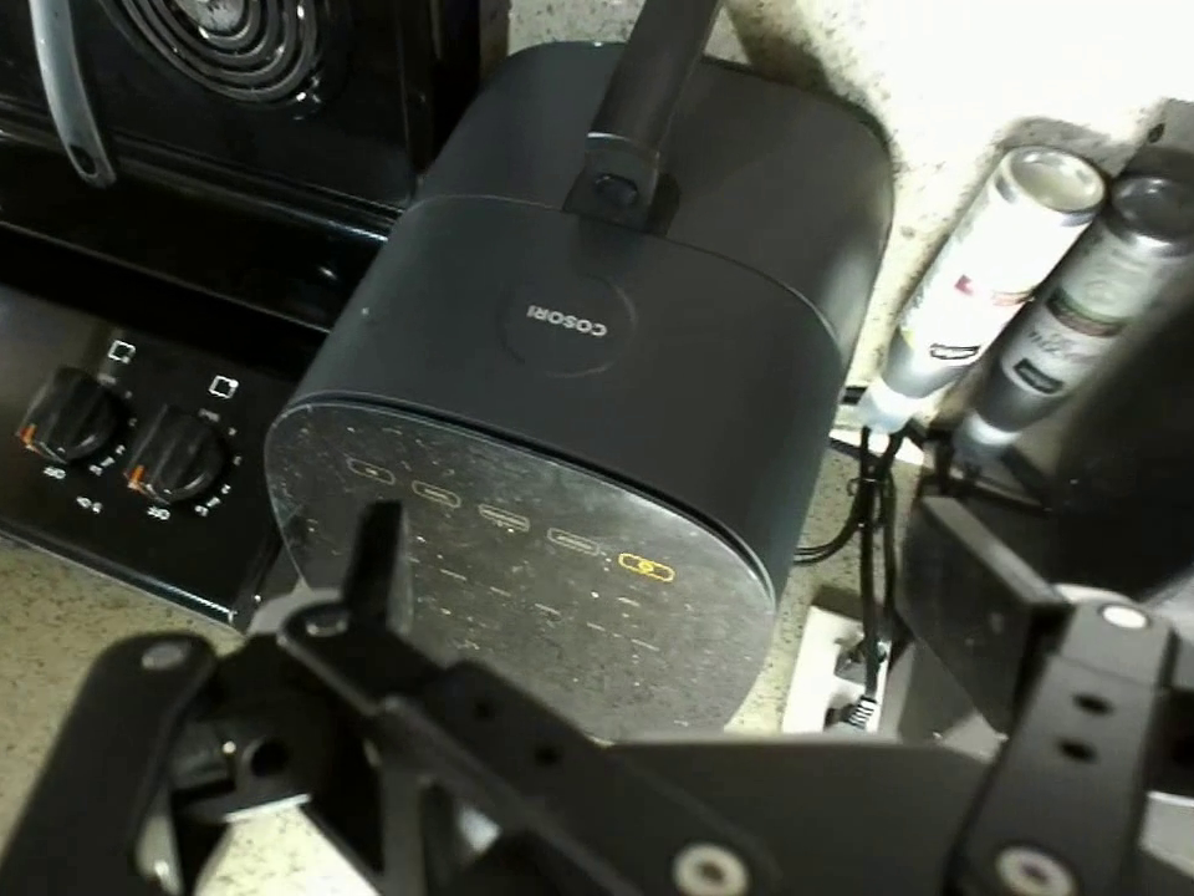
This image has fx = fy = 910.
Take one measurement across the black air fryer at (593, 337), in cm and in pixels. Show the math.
True size ≈ 23.2 cm
Edges: (397, 227), (819, 464)
Size in the image = √((819 - 397)² + (464 - 227)²) = 484 px
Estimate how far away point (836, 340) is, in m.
0.434
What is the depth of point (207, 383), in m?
0.550
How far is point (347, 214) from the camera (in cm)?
63.7
